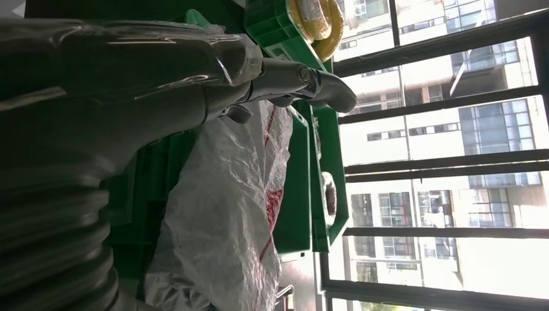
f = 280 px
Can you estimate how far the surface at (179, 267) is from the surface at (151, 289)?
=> ~2 centimeters
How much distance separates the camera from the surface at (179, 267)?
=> ~18 centimeters
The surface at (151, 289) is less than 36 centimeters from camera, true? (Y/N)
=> Y
